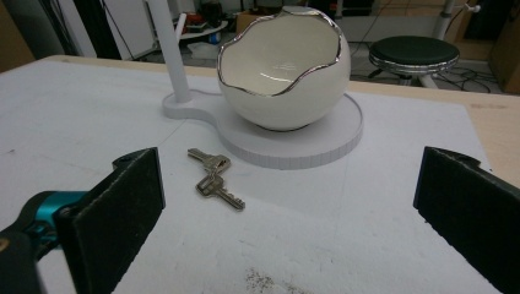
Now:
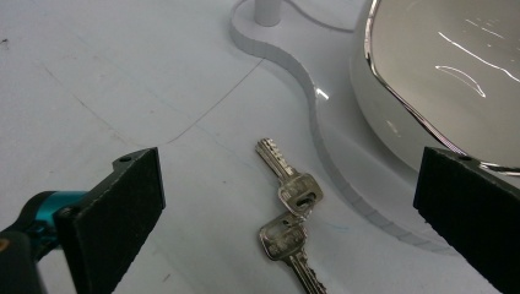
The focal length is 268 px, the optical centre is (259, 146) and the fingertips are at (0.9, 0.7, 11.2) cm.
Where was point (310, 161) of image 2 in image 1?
[221, 151]
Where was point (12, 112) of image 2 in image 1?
[21, 181]
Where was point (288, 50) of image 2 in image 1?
[198, 107]
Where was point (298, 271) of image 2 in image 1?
[222, 195]
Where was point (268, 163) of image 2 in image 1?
[195, 157]
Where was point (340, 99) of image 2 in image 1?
[231, 118]
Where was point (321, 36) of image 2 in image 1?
[218, 99]
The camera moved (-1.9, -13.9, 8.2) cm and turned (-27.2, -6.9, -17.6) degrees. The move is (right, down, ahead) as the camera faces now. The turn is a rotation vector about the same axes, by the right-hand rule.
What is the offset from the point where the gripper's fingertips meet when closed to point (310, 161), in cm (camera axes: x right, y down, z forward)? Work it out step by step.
Match in image 1: (221, 151)
Lens distortion: small
With the camera's turn undone = (221, 151) rotated by (27.2, 6.9, 17.6) degrees = (273, 9)
Disparity in y = 9 - 161 = -152 px
Pixels from centre = 9 - 146 = -137 px
Depth = (focal length * move down - pixels from centre * move ahead) / disparity = (268 * (-13.9) - (-137) * 8.2) / (-152) = (-3725.2 - (-1123.4)) / (-152) = -2601.8 / (-152) = 17.1 cm
Right of the camera = (x - centre x) * depth / focal length = (310 - 259) * 17.1 / 268 = 3.3 cm
Down from the camera = (y - centre y) * depth / focal length = (161 - 146) * 17.1 / 268 = 1.0 cm
Offset = (right, down, depth) - fingertips = (3.3, 1.0, 17.1) - (0.9, 0.7, 11.2) = (2.4, 0.3, 5.9) cm
Would the fingertips close on that exact spot? no
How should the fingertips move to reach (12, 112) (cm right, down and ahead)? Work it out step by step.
Match in image 1: (21, 181)
Lens distortion: small
With the camera's turn undone = (21, 181) rotated by (27.2, 6.9, 17.6) degrees = (71, -18)
Disparity in y = -18 - 112 = -130 px
Pixels from centre = -18 - 146 = -164 px
Depth = (focal length * move down - pixels from centre * move ahead) / disparity = (268 * (-13.9) - (-164) * 8.2) / (-130) = (-3725.2 - (-1344.8)) / (-130) = -2380.4 / (-130) = 18.3 cm
Right of the camera ~ -17.0 cm
Down from the camera ~ -2.4 cm
Offset = (right, down, depth) - fingertips = (-17.0, -2.4, 18.3) - (0.9, 0.7, 11.2) = (-17.9, -3.1, 7.1) cm
Would the fingertips close on that exact spot? no
